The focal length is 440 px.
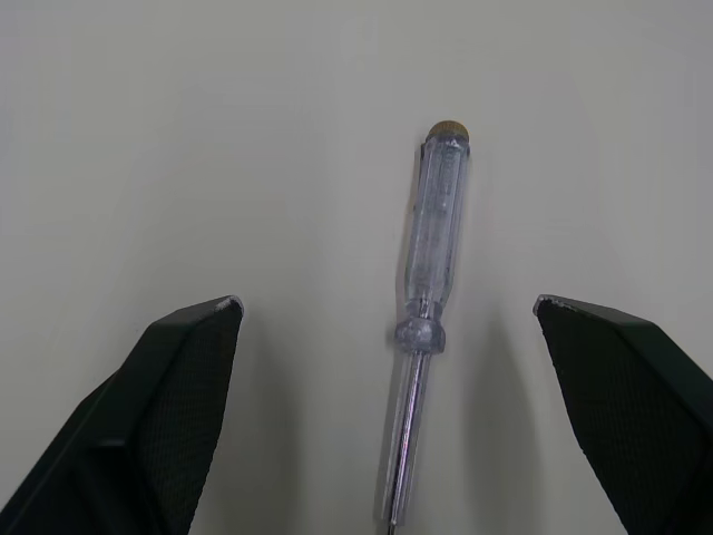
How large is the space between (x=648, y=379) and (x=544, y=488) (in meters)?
0.06

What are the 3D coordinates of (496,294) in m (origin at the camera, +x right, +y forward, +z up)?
(0.042, 0.128, -0.007)

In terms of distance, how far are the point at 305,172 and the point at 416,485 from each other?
9.4 centimetres

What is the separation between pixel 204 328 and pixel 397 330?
0.05 m

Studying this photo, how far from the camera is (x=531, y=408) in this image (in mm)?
118

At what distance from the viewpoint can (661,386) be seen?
6.1 cm

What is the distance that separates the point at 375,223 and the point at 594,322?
0.07 metres

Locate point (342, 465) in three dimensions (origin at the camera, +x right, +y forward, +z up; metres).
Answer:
(-0.003, 0.109, -0.049)

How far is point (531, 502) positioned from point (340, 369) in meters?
0.06

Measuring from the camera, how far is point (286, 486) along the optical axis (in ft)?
0.35

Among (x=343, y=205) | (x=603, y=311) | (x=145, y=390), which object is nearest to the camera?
(x=145, y=390)

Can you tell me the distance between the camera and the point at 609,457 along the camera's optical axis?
0.244 ft

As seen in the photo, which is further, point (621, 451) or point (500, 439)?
point (500, 439)

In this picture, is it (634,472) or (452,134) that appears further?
(452,134)

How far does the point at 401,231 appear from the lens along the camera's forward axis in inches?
5.23

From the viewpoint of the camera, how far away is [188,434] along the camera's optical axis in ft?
0.23

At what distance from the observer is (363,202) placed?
0.438 feet

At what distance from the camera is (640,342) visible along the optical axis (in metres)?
0.07

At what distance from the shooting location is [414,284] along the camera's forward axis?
0.12m

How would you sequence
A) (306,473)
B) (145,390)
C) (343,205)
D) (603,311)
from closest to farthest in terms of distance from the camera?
(145,390)
(603,311)
(306,473)
(343,205)

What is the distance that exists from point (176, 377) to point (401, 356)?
0.07 m

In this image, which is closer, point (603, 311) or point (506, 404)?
point (603, 311)

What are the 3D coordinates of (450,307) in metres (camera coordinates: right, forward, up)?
(0.027, 0.126, -0.010)
